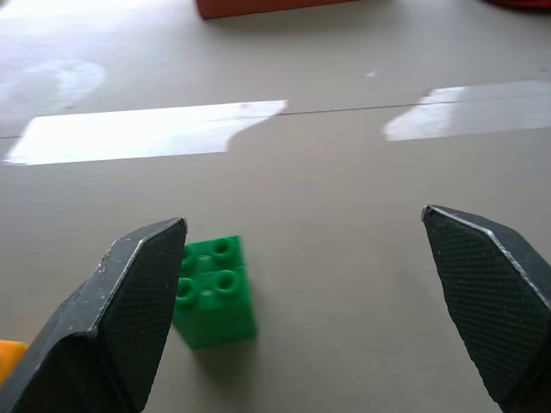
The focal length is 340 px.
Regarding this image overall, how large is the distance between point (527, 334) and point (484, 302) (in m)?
0.012

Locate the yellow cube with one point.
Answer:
[11, 356]

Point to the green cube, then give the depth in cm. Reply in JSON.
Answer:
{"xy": [213, 291], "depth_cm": 12.3}

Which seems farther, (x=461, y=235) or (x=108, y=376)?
(x=461, y=235)

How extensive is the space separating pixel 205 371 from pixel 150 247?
3.34 inches

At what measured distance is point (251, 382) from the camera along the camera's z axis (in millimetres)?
132

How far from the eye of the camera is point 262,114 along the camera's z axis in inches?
10.38

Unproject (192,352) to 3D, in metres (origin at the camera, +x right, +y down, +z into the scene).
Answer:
(-0.035, 0.061, 0.143)

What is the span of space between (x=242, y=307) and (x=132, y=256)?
0.206 ft

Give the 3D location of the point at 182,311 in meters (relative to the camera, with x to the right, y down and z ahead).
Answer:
(-0.032, 0.036, 0.118)

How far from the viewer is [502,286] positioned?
67 millimetres

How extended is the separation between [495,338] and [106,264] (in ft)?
0.263

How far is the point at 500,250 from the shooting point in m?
0.068

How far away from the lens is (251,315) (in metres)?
0.130

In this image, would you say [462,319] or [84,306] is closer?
[84,306]

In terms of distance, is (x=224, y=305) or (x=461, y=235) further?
(x=224, y=305)

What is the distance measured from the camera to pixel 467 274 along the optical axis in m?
0.078

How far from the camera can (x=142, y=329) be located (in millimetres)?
68

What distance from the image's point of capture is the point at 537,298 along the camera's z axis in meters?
0.059
